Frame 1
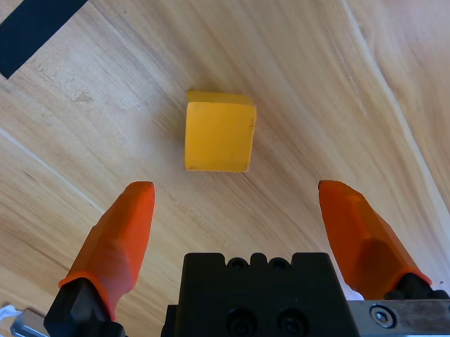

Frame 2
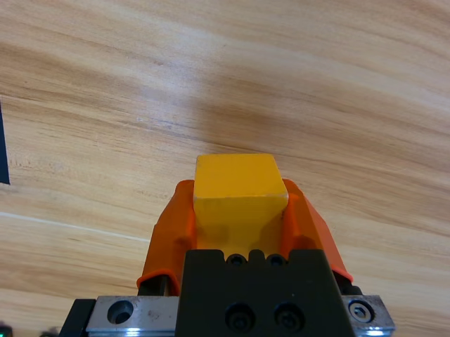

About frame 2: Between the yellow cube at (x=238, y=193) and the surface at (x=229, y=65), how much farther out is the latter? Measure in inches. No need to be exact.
2 inches

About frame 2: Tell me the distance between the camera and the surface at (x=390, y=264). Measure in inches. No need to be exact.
10 inches

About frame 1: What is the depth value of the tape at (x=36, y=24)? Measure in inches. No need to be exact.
6 inches

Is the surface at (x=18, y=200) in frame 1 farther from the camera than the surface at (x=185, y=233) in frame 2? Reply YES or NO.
YES

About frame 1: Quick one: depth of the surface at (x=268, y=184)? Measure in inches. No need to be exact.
9 inches

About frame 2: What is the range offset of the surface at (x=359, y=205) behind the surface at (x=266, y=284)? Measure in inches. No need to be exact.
5 inches

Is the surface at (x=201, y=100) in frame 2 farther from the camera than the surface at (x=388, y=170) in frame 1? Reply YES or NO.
NO

